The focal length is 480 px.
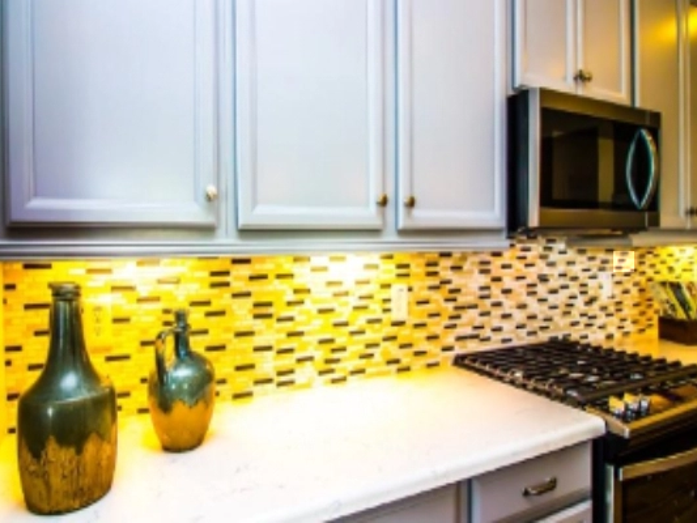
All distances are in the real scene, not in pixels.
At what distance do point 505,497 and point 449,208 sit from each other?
2.39 ft

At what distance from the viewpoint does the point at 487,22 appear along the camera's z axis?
4.52 ft

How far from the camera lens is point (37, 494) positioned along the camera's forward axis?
820 mm

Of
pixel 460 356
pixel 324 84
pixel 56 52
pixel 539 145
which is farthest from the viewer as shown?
pixel 460 356

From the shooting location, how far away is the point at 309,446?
1090mm

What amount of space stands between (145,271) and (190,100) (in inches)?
19.1

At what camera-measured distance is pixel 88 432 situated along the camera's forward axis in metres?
0.84

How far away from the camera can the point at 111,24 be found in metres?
0.94

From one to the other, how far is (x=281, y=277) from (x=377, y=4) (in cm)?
78

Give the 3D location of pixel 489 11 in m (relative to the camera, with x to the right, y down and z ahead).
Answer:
(0.41, -0.73, 1.38)

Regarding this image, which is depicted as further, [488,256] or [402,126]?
[488,256]

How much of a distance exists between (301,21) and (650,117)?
125cm

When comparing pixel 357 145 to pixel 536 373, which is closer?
pixel 357 145

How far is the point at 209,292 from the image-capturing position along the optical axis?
4.40 ft

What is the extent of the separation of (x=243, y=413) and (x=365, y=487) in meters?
0.51

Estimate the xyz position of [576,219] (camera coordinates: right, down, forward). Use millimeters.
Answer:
(697, -130, 1455)

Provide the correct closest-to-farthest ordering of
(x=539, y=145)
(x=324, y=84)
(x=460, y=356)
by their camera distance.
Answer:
1. (x=324, y=84)
2. (x=539, y=145)
3. (x=460, y=356)

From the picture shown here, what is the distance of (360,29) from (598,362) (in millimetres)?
1341

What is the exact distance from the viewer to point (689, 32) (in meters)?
1.87

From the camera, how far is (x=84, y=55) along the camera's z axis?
917 mm

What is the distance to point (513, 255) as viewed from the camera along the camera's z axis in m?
1.87

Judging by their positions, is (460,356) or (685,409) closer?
(685,409)

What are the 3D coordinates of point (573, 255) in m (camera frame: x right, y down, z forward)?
(0.96, -0.03, 2.02)
